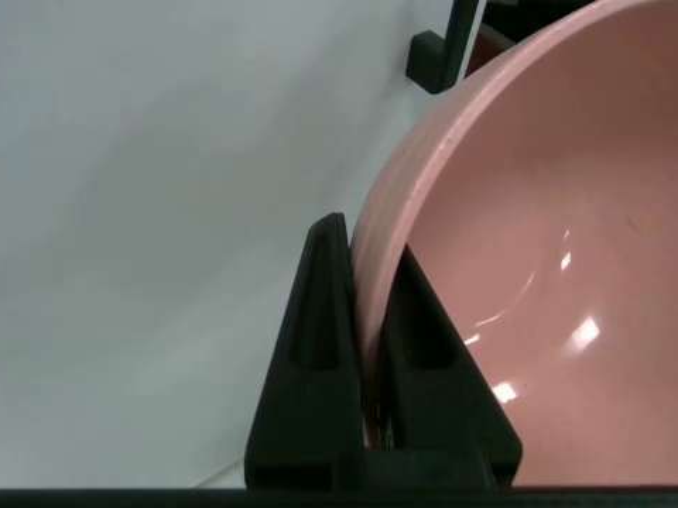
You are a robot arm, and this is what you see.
how much farther the spot at pixel <673, 223> is than the spot at pixel <623, 67>: 3.9 centimetres
the spot at pixel <164, 433> distance to camera: 31.3 centimetres
the spot at pixel <7, 82> camera distance: 11.9 centimetres
camera range to the spot at pixel <150, 195>: 17.1 centimetres
